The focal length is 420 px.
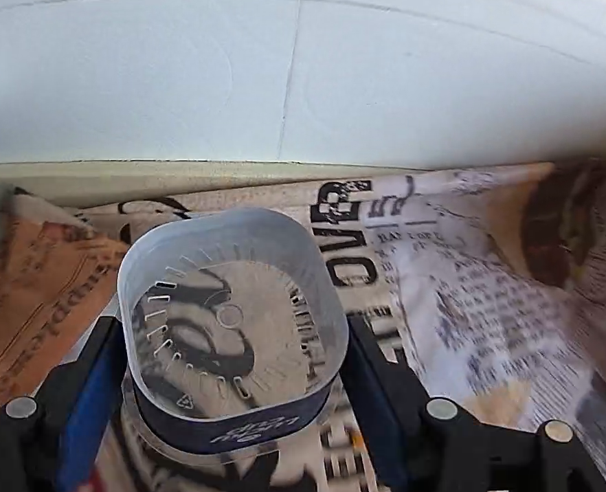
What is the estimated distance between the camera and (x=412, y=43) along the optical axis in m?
0.25

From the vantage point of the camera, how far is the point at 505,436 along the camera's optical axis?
0.08 m

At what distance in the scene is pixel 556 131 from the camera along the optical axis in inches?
12.58

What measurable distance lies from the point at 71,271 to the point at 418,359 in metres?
0.24

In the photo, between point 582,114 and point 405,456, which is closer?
point 405,456

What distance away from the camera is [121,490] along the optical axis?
19.0 centimetres

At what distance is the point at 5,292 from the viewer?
23.6 centimetres

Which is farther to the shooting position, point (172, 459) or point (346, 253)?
point (346, 253)

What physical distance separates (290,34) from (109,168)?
0.16 meters

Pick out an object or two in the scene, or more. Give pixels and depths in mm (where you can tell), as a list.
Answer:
- newsprint cloth [471, 285]: 325 mm
- clear plastic cup [231, 319]

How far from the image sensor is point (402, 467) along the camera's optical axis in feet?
0.23

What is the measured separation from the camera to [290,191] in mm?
306

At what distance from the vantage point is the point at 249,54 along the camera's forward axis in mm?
242

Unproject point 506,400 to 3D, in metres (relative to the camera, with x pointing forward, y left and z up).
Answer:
(0.265, -0.150, -0.110)

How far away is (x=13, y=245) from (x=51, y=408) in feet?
0.81

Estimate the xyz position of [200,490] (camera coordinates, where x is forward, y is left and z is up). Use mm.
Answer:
(201, 50, -137)

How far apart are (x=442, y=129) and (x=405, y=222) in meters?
0.09

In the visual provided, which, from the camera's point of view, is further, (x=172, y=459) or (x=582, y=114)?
(x=582, y=114)
